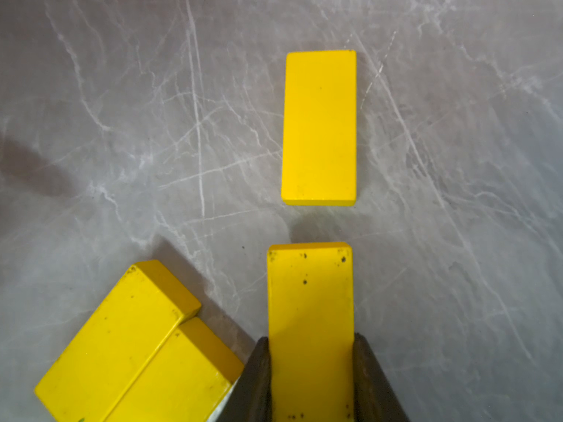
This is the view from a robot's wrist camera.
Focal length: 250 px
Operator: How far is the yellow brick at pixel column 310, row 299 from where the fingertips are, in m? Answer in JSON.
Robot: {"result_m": 0.020}
